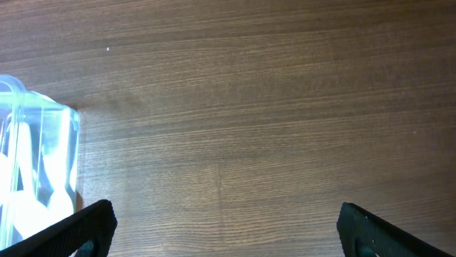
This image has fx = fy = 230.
Find the distance between the container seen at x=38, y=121 and the camera. Its depth is about 0.309 m.
what's the side-to-side gap from the fingers to the container Maybe 0.254 m left.
